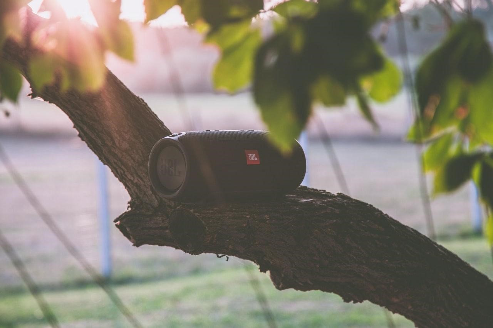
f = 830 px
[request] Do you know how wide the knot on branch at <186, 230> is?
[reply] approx. 0.2 feet
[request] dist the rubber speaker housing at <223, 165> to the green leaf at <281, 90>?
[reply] approx. 1.9 feet
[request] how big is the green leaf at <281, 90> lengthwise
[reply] approx. 0.4 feet
